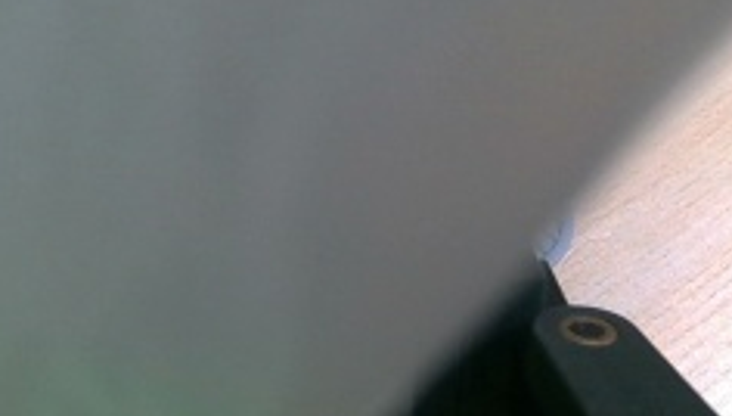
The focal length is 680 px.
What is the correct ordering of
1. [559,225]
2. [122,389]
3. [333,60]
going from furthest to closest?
[333,60]
[559,225]
[122,389]

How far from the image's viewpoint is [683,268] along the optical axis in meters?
0.126

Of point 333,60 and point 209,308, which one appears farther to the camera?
point 333,60

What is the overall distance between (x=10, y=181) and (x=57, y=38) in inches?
1.34

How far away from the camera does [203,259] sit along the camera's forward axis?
0.367 ft

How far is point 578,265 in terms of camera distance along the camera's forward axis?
122 mm

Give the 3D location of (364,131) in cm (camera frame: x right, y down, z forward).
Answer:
(0.0, -1.5, 12.9)

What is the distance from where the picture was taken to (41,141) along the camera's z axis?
0.129 m

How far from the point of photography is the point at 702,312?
12.1cm

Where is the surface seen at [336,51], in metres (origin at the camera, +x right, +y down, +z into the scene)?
(-0.006, -0.033, 0.140)

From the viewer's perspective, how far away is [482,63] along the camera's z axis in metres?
0.143

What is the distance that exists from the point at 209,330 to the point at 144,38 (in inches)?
2.76

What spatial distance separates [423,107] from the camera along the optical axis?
0.134m

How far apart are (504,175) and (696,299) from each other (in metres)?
0.042

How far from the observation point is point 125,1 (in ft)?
0.471

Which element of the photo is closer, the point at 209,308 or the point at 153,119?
the point at 209,308

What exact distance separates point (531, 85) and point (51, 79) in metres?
0.099

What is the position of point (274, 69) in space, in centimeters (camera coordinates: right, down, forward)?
(-1.9, -2.8, 13.7)

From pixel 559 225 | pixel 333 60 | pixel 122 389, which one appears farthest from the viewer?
pixel 333 60

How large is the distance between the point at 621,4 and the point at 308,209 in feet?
0.316

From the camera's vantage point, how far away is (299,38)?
14.1cm

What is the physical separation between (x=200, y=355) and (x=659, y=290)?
82 mm

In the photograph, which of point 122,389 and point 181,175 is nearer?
point 122,389
